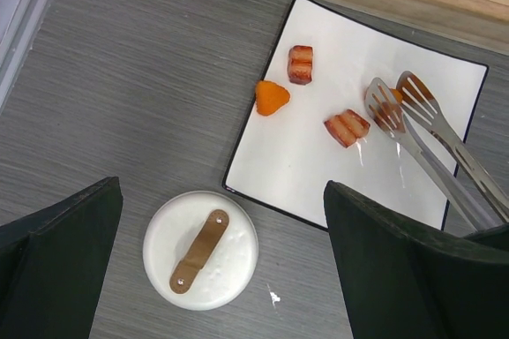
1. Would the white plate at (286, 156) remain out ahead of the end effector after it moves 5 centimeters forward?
yes
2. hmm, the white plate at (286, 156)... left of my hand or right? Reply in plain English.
To bring the tool in line with the white plate at (286, 156), nudge it right.
